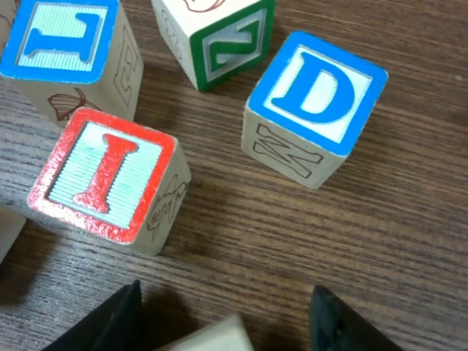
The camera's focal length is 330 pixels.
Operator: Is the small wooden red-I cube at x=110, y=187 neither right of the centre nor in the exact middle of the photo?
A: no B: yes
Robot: B
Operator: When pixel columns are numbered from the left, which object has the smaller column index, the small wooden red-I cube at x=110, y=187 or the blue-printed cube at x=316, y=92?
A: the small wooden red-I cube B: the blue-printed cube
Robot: A
